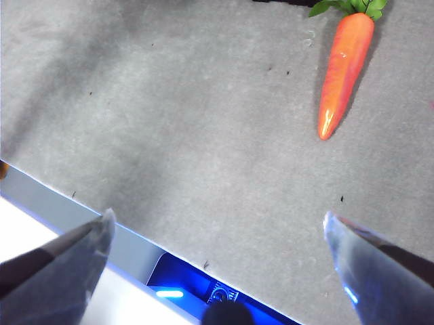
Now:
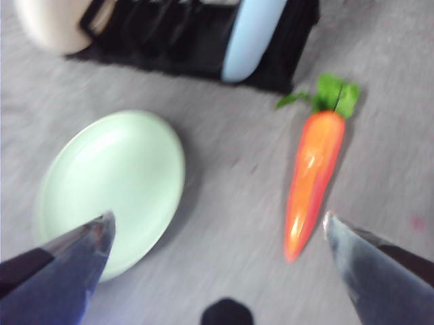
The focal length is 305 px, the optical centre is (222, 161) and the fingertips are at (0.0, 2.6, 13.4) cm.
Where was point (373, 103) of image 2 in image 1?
[399, 9]
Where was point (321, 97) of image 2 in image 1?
[352, 2]
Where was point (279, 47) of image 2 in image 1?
out of view
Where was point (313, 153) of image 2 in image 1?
[345, 50]
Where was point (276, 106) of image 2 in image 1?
[309, 15]
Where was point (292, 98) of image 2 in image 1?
[324, 5]
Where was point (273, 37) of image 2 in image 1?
out of view
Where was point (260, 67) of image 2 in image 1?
out of view
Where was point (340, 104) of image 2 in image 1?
[370, 7]
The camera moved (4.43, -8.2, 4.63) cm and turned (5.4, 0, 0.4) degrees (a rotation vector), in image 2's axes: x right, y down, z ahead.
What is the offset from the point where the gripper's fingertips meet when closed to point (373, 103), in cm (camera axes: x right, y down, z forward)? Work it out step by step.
Same point in image 1: (399, 9)
Lens distortion: small
Without the rotation = (399, 9) rotated by (-5.4, 0, -0.4) degrees = (391, 42)
Shift in y = 42 − 103 = -61 px
Pixels from centre = 42 − 161 = -119 px
Depth = (focal length × move down − pixels from centre × move ahead) / shift = (305 × (-8.2) − (-119) × 4.63) / (-61) = (-2501 − (-550.97)) / (-61) = -1950.03 / (-61) = 32.0 cm
Right of the camera = (x − centre x) × depth / focal length = (373 − 222) × 32.0 / 305 = 15.8 cm
Down from the camera = (y − centre y) × depth / focal length = (103 − 161) × 32.0 / 305 = -6.1 cm
From the fingertips = (right, down, depth) − fingertips = (15.8, -6.1, 32.0) − (0.0, 2.6, 13.4) = (15.8, -8.7, 18.6) cm
Between the fingers? no
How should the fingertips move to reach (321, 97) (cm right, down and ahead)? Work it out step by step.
Same point in image 1: (352, 2)
Lens distortion: small
Without the rotation = (352, 2) rotated by (-5.4, 0, -0.4) degrees = (345, 36)
Shift in y = 36 − 97 = -61 px
Pixels from centre = 36 − 161 = -125 px
Depth = (focal length × move down − pixels from centre × move ahead) / shift = (305 × (-8.2) − (-125) × 4.63) / (-61) = (-2501 − (-578.75)) / (-61) = -1922.25 / (-61) = 31.5 cm
Right of the camera = (x − centre x) × depth / focal length = (321 − 222) × 31.5 / 305 = 10.2 cm
Down from the camera = (y − centre y) × depth / focal length = (97 − 161) × 31.5 / 305 = -6.6 cm
From the fingertips = (right, down, depth) − fingertips = (10.2, -6.6, 31.5) − (0.0, 2.6, 13.4) = (10.2, -9.2, 18.1) cm
Between the fingers? no
